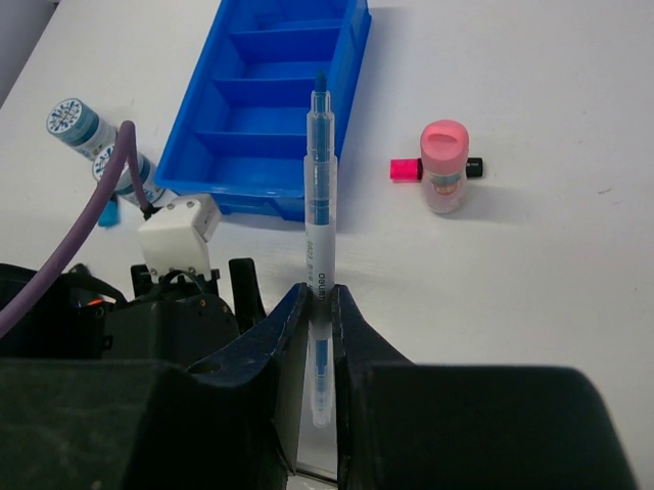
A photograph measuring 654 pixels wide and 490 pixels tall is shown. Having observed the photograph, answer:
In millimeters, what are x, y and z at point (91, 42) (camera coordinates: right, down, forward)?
(-452, -370, 732)

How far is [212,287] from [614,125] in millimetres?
459

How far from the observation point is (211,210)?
314 mm

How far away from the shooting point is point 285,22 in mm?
615

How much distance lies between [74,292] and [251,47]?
17.89 inches

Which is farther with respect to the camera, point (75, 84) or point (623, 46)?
point (75, 84)

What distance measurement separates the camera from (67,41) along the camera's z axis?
75.1cm

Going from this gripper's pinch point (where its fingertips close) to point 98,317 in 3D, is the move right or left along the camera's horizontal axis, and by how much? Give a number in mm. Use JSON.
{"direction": "left", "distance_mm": 132}

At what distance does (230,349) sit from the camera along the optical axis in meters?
0.085

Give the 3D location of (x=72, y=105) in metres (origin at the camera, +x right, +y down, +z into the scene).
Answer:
(-0.382, -0.198, 0.573)

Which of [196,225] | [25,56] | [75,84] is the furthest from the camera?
[25,56]

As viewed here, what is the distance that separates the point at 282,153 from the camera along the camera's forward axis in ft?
1.702

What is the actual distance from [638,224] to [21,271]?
1.692ft

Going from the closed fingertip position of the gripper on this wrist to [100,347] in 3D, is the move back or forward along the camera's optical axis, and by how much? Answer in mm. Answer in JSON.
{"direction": "forward", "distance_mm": 76}

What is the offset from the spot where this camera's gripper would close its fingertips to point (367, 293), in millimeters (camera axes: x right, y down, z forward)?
(41, 38, 295)

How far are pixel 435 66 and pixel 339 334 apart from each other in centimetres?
52.1

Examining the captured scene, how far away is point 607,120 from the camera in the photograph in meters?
0.446

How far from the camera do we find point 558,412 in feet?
0.103

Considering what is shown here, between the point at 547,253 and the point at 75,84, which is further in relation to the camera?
the point at 75,84

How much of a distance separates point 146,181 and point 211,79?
0.527ft

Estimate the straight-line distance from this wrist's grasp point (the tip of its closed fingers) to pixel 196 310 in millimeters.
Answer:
110

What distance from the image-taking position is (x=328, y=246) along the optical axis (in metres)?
0.134

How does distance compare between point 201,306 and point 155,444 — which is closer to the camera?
point 155,444

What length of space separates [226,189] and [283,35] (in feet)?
0.840

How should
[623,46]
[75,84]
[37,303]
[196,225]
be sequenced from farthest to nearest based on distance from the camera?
[75,84] > [623,46] > [196,225] > [37,303]

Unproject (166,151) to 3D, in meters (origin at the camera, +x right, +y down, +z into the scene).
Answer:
(-0.203, -0.108, 0.477)

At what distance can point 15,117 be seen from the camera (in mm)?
708
